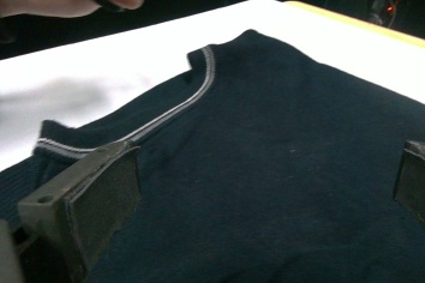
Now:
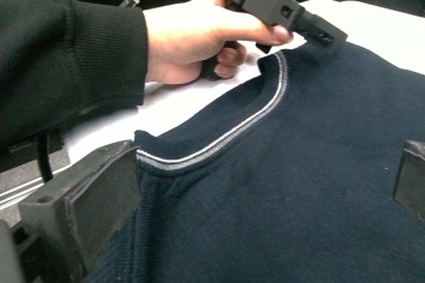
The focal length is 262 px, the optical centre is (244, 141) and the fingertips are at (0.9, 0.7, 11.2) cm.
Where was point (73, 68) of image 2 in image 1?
out of view
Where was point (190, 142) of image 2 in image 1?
[107, 132]
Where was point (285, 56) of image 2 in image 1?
[212, 51]
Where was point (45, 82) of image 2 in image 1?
out of view
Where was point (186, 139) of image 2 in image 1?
[103, 130]
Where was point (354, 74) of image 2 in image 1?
[276, 68]
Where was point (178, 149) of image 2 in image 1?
[92, 139]
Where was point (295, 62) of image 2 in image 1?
[223, 57]
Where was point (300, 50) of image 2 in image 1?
[227, 46]
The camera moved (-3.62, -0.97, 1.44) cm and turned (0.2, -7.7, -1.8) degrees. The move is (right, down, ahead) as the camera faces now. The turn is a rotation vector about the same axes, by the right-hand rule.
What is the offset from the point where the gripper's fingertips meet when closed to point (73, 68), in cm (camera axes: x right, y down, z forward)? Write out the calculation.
Match in image 1: out of view, so can't triangulate
Depth ≈ 19.2 cm
Right of the camera = (x - centre x) · depth / focal length = (73 - 244) · 19.2 / 262 = -12.5 cm
Down from the camera = (y - centre y) · depth / focal length = (68 - 141) · 19.2 / 262 = -5.3 cm
From the fingertips = (right, down, depth) - fingertips = (-12.5, -5.3, 19.2) - (0.9, 0.7, 11.2) = (-13.4, -6.0, 8.0) cm
Between the fingers? no
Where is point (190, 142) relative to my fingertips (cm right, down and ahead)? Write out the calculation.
Match in image 1: (107, 132)
Lens distortion: small
Corrected for the turn = (107, 132) rotated by (-0.2, 7.7, 1.8) degrees = (149, 130)
Disparity in x = 149 - 190 = -41 px
Pixels from centre = 149 - 244 = -95 px
Depth = (focal length · move right - pixels from centre · move ahead) / disparity = (262 · (-3.62) - (-95) · 1.44) / (-41) = (-948.44 - (-136.8)) / (-41) = -811.64 / (-41) = 19.8 cm
Right of the camera = (x - centre x) · depth / focal length = (190 - 244) · 19.8 / 262 = -4.1 cm
Down from the camera = (y - centre y) · depth / focal length = (142 - 141) · 19.8 / 262 = 0.1 cm
From the fingertips = (right, down, depth) - fingertips = (-4.1, 0.1, 19.8) - (0.9, 0.7, 11.2) = (-5.0, -0.6, 8.6) cm
Between the fingers? no
